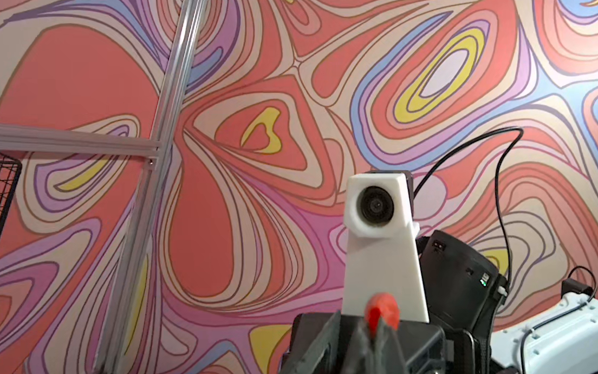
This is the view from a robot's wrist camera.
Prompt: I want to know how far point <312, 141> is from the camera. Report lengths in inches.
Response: 30

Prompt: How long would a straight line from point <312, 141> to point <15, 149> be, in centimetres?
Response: 46

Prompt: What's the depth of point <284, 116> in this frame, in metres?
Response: 0.79

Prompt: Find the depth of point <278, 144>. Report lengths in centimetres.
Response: 80

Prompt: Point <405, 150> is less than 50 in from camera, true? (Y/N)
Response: Y

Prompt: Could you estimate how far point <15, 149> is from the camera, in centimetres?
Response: 61

